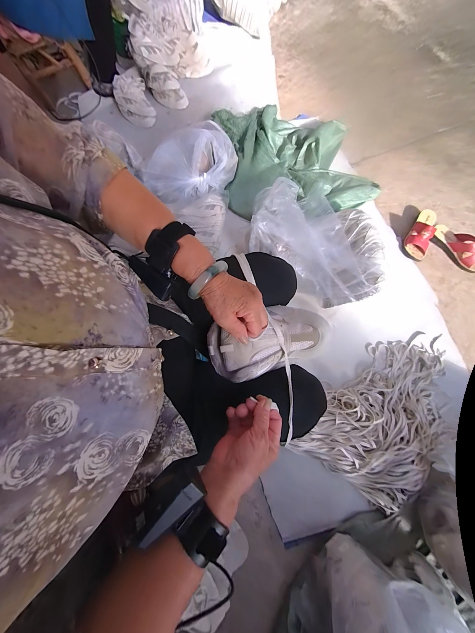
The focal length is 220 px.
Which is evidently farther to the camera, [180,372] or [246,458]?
[180,372]

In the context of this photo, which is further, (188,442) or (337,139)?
(337,139)

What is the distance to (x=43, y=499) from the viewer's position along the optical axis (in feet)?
0.467

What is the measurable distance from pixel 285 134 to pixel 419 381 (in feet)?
3.938

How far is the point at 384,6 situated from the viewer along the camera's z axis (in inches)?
53.49

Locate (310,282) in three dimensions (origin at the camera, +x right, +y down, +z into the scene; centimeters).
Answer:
(28.3, -13.2, 84.4)

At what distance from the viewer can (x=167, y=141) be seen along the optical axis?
2.447 feet

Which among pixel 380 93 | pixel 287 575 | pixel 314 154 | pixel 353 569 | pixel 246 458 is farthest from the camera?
pixel 380 93

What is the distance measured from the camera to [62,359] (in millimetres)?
147

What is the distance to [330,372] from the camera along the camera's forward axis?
771 mm

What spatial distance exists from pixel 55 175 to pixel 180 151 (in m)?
0.704

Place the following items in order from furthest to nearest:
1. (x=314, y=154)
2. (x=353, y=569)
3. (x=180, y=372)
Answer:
(x=314, y=154) > (x=353, y=569) > (x=180, y=372)

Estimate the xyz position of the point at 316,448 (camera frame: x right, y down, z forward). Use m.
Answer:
(0.246, 0.411, 0.681)

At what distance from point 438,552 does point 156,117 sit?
6.688 ft

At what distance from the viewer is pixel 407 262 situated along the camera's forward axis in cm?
86.1

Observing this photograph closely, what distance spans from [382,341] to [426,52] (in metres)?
1.721

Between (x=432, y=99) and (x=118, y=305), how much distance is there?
184.7 centimetres

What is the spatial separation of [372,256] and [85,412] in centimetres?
82.7

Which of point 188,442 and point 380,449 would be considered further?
point 380,449

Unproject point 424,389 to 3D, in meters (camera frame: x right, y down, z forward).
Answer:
(0.634, 0.247, 0.742)

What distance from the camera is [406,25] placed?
4.309 ft

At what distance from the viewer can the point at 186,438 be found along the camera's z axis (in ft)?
1.111

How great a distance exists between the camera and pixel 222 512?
0.745ft
